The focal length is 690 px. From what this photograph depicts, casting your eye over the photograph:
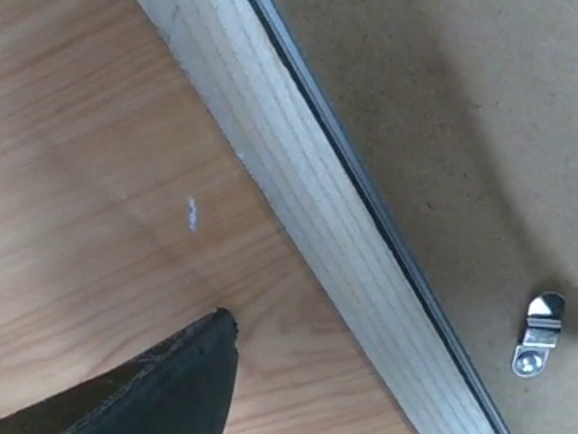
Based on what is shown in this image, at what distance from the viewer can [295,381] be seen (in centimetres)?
16.3

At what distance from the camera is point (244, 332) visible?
0.516 feet

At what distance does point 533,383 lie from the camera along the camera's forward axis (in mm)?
163

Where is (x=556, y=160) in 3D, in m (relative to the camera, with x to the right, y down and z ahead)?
(0.055, -0.012, 0.137)

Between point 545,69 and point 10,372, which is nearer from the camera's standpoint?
point 545,69

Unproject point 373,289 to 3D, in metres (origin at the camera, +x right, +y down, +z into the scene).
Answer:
(0.019, 0.016, 0.150)

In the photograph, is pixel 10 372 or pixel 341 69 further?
pixel 10 372

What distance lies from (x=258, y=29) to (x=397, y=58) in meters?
0.026

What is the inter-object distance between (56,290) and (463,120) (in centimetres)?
9.0

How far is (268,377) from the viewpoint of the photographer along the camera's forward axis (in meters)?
0.163

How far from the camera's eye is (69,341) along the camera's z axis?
0.158 m

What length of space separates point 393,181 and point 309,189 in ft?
0.055

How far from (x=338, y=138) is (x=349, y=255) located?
2.6 centimetres

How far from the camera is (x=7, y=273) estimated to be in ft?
0.494

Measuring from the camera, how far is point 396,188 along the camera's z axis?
0.140 meters

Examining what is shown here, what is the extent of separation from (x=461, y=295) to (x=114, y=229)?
0.245ft

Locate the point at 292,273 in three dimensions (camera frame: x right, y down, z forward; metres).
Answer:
(0.001, 0.012, 0.151)

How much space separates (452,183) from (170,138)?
0.184ft

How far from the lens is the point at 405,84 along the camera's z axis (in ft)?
0.430

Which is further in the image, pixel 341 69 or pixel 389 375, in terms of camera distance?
pixel 389 375

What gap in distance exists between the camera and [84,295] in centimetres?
15.3
